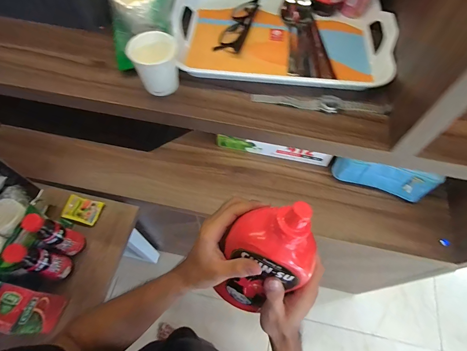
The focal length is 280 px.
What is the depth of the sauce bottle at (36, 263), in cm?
63.0
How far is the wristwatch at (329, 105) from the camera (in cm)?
44.5
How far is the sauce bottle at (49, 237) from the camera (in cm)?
64.9
